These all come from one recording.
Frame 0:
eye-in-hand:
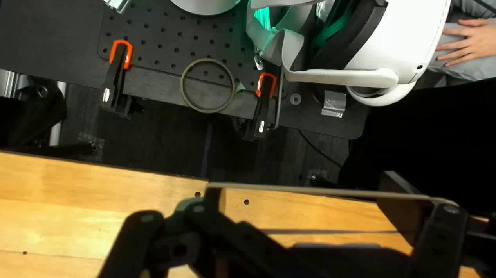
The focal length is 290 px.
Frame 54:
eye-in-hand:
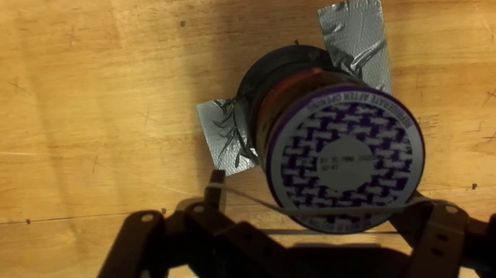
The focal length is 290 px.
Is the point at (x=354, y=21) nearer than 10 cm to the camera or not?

no

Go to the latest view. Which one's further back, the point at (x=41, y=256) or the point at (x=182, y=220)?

point at (x=41, y=256)

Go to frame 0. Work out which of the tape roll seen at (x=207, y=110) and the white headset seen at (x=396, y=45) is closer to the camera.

white headset

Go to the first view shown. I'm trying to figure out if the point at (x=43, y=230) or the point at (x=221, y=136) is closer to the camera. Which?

point at (x=43, y=230)

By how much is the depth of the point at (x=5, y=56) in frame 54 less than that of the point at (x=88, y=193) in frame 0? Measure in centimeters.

19.3

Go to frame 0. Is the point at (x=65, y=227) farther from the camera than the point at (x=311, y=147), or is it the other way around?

point at (x=311, y=147)

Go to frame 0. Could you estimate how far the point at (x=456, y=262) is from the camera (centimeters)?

8.0

